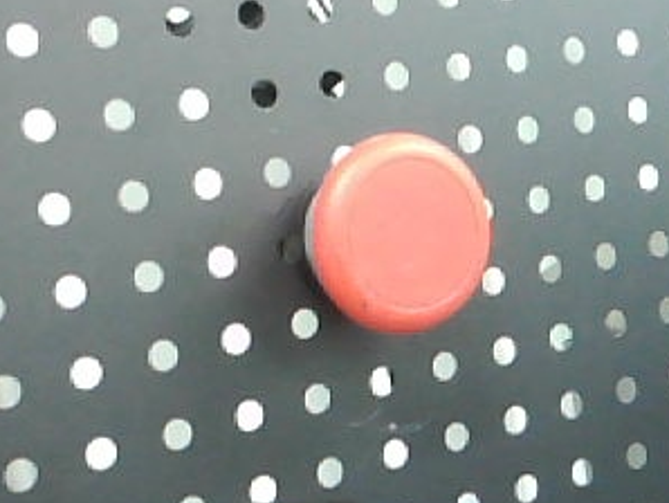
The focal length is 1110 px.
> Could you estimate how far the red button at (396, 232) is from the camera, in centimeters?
21.5 cm
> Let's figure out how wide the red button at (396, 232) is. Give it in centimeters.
3.8 cm
